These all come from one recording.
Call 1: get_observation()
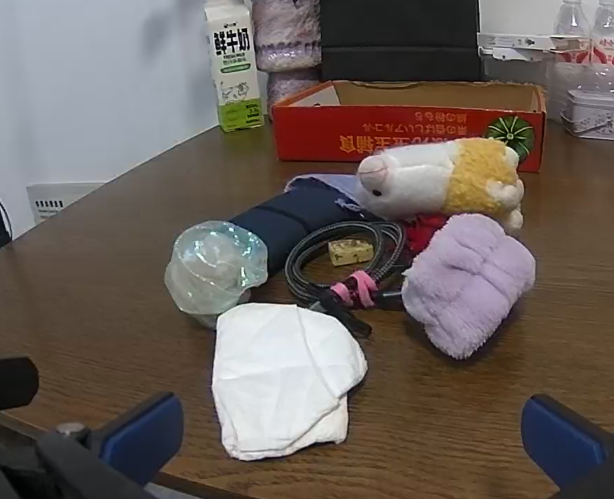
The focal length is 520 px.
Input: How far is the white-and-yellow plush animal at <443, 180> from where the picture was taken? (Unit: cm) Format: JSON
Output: {"answer_cm": 34.2}
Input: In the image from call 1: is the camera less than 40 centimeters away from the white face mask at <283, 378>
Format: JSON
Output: {"answer": true}
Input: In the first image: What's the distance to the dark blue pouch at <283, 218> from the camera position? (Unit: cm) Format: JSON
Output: {"answer_cm": 41.0}
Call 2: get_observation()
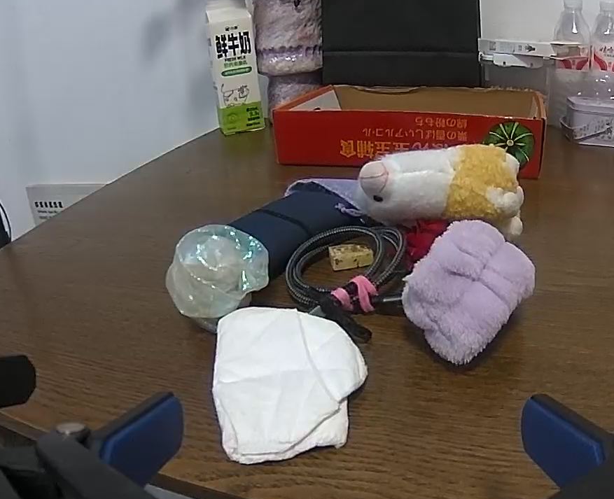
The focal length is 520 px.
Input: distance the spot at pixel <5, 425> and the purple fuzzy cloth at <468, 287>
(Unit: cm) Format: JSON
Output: {"answer_cm": 28.6}
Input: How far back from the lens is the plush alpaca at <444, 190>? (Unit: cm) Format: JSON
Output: {"answer_cm": 34.5}
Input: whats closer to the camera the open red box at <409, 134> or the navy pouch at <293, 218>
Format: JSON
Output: {"answer": "navy pouch"}
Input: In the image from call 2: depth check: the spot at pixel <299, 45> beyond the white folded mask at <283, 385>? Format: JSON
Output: {"answer": true}
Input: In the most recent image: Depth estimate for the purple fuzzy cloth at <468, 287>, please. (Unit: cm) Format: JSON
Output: {"answer_cm": 26.2}
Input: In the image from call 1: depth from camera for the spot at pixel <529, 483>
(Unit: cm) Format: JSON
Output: {"answer_cm": 19.1}
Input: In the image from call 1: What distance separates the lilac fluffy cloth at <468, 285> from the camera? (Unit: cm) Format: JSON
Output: {"answer_cm": 26.0}
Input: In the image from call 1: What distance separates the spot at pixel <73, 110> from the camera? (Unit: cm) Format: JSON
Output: {"answer_cm": 120.4}
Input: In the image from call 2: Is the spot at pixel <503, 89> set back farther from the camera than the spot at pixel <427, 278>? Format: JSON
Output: {"answer": true}
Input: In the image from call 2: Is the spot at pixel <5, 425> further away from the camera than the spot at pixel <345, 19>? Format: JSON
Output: {"answer": false}
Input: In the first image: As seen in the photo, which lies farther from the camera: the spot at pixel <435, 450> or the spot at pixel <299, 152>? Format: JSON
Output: {"answer": "spot at pixel <299, 152>"}
